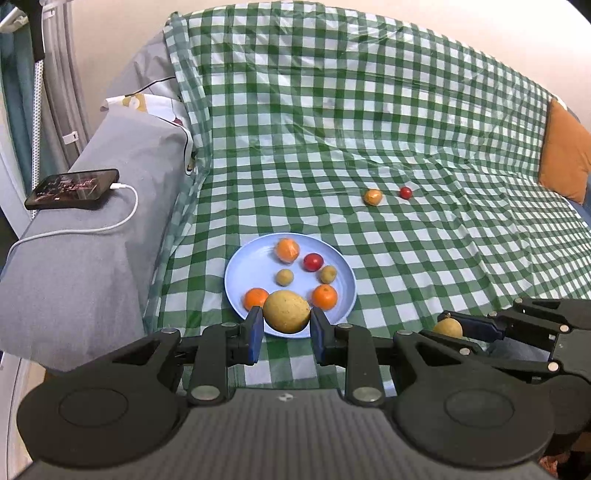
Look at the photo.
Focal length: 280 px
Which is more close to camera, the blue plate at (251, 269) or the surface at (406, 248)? blue plate at (251, 269)
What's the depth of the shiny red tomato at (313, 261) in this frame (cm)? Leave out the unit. 43.4
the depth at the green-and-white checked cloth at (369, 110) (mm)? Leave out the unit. 681
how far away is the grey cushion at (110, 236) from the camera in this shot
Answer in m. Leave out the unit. 0.280
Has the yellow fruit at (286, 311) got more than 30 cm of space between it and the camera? no
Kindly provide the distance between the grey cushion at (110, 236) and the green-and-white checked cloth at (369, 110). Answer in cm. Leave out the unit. 70.1
